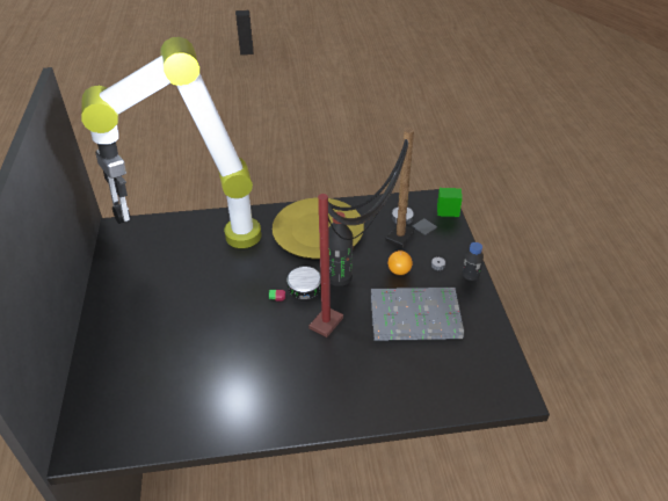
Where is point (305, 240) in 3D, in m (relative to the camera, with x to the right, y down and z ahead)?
(-0.076, -0.026, 1.726)

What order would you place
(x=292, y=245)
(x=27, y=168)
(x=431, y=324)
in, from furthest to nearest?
(x=292, y=245) > (x=431, y=324) > (x=27, y=168)

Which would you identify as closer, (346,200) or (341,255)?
(341,255)

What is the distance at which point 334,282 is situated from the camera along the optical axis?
1.601 m

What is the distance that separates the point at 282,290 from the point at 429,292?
1.180ft

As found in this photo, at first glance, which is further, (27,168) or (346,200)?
(346,200)

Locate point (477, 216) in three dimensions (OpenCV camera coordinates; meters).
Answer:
(0.650, -0.155, 2.897)

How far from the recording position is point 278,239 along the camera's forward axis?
1.714 meters

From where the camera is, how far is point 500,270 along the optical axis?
8.667ft

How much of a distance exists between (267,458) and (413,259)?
2.777ft

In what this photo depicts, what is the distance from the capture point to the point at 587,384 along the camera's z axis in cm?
223.0

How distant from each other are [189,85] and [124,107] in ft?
0.488

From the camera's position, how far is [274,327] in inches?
59.52

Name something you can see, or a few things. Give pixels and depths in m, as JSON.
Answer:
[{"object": "block", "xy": [449, 202], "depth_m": 1.766}, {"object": "bottle", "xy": [473, 262], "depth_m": 1.574}, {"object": "book", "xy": [415, 313], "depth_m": 1.507}, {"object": "can", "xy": [304, 283], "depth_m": 1.567}]

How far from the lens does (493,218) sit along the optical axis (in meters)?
2.884

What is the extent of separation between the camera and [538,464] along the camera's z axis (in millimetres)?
2014

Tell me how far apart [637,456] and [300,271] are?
1286 millimetres

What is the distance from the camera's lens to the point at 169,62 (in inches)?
52.15
